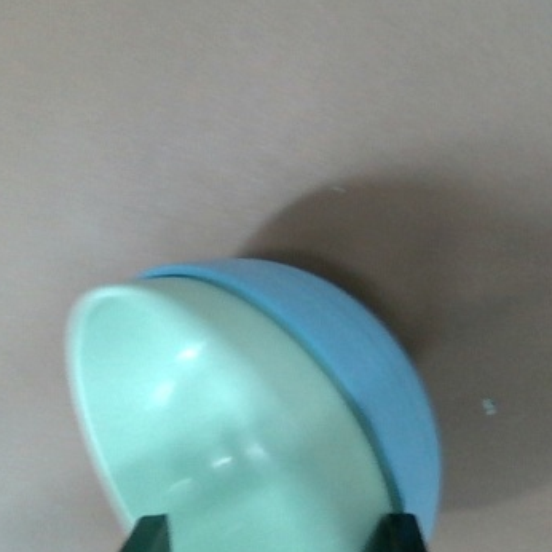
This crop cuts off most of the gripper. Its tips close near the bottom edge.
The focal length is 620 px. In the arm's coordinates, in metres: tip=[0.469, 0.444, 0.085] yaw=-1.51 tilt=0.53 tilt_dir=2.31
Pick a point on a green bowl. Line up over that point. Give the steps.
Green bowl: at (233, 476)
Going straight down, the gripper lands at: (380, 386)
Offset right in the picture ~ -0.036 m
Offset up in the picture ~ -0.017 m
Picture right, in the arm's axes = (cos(yaw), sin(yaw)) = (cos(-1.51), sin(-1.51)) = (0.061, -0.998)
Picture up, in the arm's axes = (-sin(yaw), cos(yaw)) = (0.998, 0.061)
Move = offset right * picture right + offset up * picture up = -0.036 * (0.061, -0.998) + (-0.017) * (0.998, 0.061) = (-0.019, 0.035) m
Goal = tip + move = (0.469, 0.444) + (-0.019, 0.035) = (0.450, 0.479) m
Length of the move = sqrt((-0.019)**2 + 0.035**2) = 0.040 m
Lined up to begin with (within 0.02 m)? 0.040 >= 0.02, so no
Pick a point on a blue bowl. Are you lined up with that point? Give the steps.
Blue bowl: at (398, 401)
Going straight down, the gripper lands at: (380, 386)
Offset right in the picture ~ 0.022 m
Offset up in the picture ~ 0.031 m (measured in the arm's xy plane; from this camera angle, the point appears below the landing spot)
Picture right, in the arm's axes = (cos(yaw), sin(yaw)) = (cos(-1.51), sin(-1.51)) = (0.061, -0.998)
Picture up, in the arm's axes = (-sin(yaw), cos(yaw)) = (0.998, 0.061)
Move = offset right * picture right + offset up * picture up = 0.022 * (0.061, -0.998) + 0.031 * (0.998, 0.061) = (0.032, -0.020) m
Goal = tip + move = (0.469, 0.444) + (0.032, -0.020) = (0.501, 0.424) m
Length of the move = sqrt(0.032**2 + (-0.020)**2) = 0.038 m
Lined up (within 0.02 m)? 0.038 >= 0.02, so no
